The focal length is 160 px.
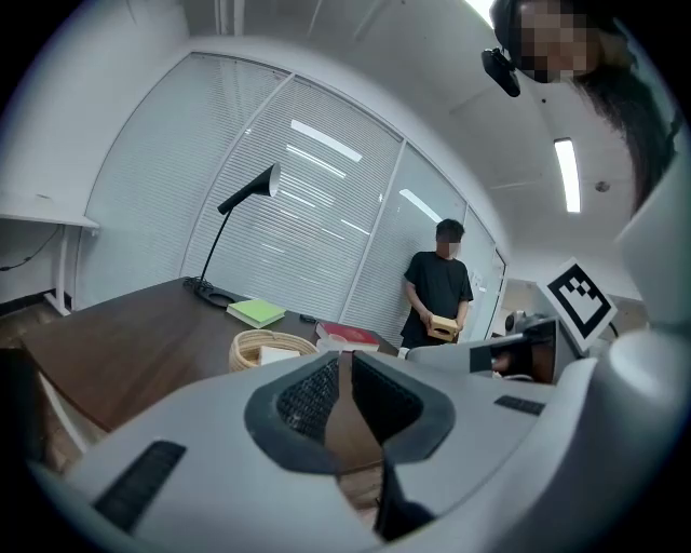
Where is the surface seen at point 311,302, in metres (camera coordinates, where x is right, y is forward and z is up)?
(-0.216, 1.032, -0.188)

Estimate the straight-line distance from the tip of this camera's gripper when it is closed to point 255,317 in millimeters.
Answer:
563

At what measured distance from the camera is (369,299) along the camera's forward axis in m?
1.209

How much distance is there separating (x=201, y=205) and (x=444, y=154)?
2248mm

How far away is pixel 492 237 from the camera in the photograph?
1951mm

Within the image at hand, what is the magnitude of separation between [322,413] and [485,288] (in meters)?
2.952

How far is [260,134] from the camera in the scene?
30.40 inches

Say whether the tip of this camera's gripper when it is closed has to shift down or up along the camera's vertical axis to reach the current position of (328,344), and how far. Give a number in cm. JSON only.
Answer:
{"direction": "down", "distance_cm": 16.3}

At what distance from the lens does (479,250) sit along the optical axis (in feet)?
6.058

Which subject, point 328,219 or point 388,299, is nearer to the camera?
point 328,219

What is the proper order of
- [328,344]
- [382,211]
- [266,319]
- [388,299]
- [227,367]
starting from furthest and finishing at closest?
[388,299]
[382,211]
[266,319]
[328,344]
[227,367]

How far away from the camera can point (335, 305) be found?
1.102 m

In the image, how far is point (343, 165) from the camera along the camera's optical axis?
1.011m

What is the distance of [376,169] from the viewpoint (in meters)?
1.107

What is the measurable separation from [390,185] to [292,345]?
49.89 inches

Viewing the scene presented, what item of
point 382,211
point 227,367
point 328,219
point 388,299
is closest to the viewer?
point 227,367

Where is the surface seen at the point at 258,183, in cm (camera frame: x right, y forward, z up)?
(-34.6, 56.0, 36.5)

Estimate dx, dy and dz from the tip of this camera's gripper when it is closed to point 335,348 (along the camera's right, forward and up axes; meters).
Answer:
(-0.037, 0.363, -0.175)

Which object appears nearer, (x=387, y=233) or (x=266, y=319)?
(x=266, y=319)

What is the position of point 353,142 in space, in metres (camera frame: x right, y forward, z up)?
(0.065, 1.014, 0.979)

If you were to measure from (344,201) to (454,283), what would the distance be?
99.2 cm

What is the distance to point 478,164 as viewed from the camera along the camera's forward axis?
1683 mm

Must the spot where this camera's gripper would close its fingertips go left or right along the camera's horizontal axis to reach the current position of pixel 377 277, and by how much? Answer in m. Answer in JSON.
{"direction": "right", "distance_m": 0.237}

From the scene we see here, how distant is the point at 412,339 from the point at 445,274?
537 mm

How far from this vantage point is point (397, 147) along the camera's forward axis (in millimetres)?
1165

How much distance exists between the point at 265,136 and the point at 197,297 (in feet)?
3.293
